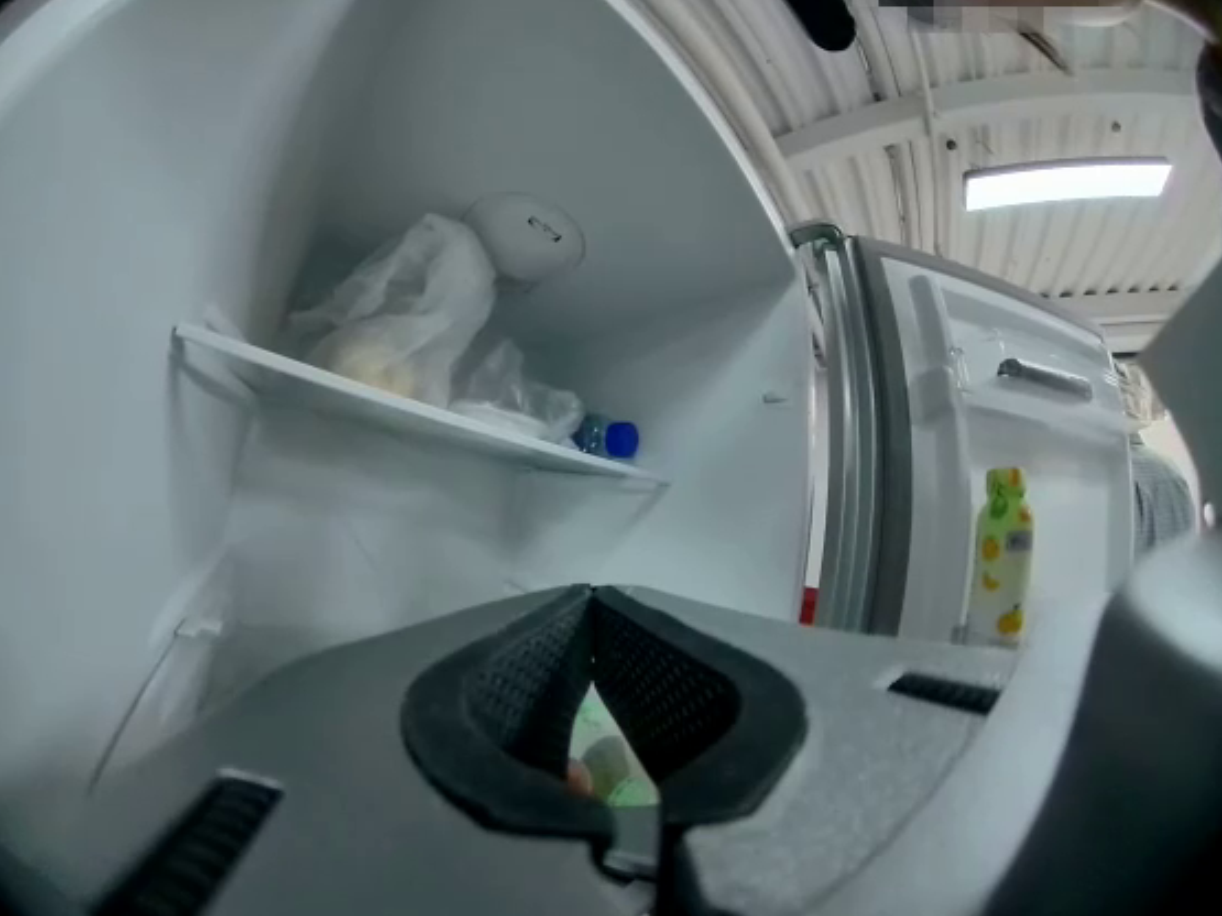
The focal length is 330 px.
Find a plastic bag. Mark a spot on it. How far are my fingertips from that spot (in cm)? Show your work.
Where the fingertips would meet: at (617, 584), depth ≈ 11.0 cm
Plastic bag: at (498, 397), depth ≈ 29.5 cm
Ahead = object depth - fingertip depth = 29.5 - 11.0 = 18.5 cm
Right of the fingertips ≈ -9.5 cm
Down from the fingertips ≈ -8.5 cm
Total distance = √(ahead² + right² + down²) = √(18.5² + (-9.5)² + (-8.5)²) = 22.5 cm
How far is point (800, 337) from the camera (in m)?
0.291
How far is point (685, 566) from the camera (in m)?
0.322
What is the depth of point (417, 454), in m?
0.427
